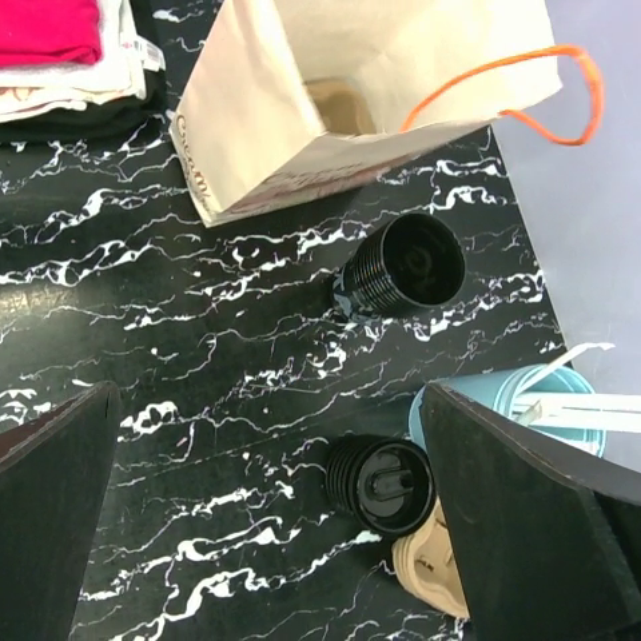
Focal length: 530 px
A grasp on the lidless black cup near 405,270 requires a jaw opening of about 81 mm.
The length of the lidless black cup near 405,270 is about 131 mm.
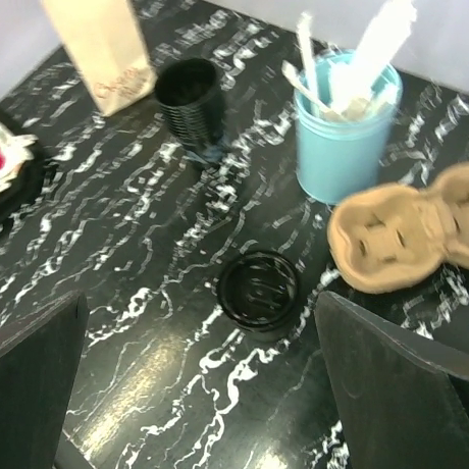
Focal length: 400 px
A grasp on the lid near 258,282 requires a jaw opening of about 84 mm.
